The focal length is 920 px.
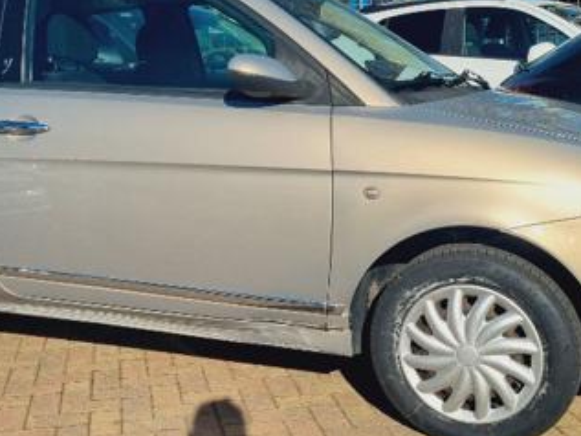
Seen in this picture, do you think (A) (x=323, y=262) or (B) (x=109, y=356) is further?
(B) (x=109, y=356)

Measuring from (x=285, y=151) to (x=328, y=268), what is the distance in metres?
0.44

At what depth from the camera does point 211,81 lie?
137 inches

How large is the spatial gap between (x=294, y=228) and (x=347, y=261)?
0.22 m

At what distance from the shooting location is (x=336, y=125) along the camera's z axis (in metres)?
3.23

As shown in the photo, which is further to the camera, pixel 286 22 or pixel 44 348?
pixel 44 348

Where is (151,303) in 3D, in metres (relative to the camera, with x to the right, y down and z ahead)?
(-0.54, 0.33, 3.60)

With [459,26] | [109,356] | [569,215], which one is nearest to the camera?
[569,215]

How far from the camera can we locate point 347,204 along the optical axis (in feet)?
10.6

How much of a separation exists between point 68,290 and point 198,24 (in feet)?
3.89

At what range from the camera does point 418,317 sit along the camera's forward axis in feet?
10.6

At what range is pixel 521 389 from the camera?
3169mm

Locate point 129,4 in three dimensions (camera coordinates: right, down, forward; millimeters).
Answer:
(-655, -866, 3712)

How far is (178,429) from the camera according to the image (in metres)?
3.40

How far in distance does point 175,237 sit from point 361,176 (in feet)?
2.48

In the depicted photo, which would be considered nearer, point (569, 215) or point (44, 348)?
point (569, 215)

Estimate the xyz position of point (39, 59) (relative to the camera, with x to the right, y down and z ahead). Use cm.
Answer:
(-102, -65, 371)

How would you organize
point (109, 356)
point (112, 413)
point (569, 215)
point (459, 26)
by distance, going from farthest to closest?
point (459, 26) → point (109, 356) → point (112, 413) → point (569, 215)

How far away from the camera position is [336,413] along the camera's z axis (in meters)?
3.55

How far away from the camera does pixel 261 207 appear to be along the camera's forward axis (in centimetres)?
331

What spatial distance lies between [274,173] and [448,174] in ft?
1.99

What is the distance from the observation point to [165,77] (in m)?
3.55

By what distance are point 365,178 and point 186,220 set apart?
70 centimetres
